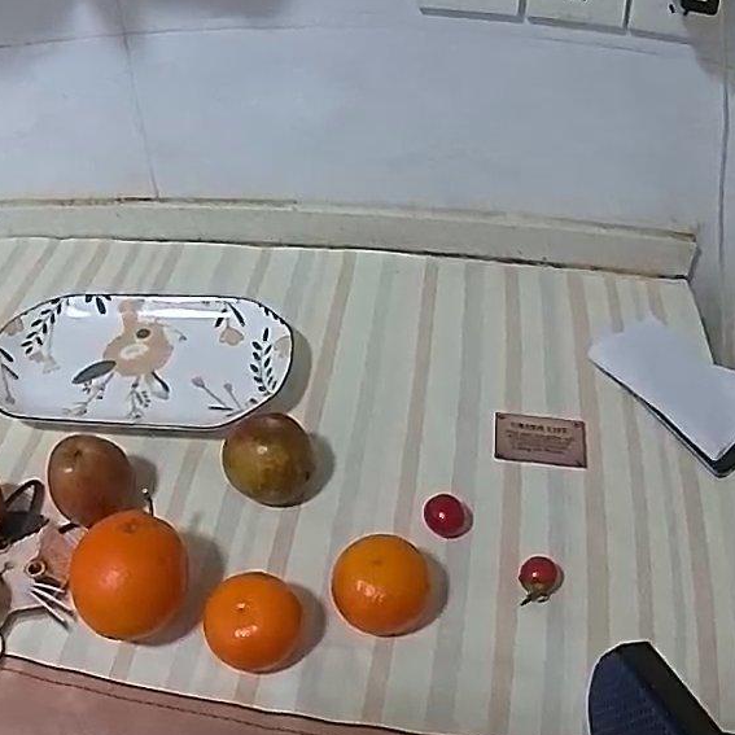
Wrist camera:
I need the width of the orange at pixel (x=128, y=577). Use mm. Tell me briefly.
76 mm
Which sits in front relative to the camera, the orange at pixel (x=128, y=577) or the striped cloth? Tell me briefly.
the orange
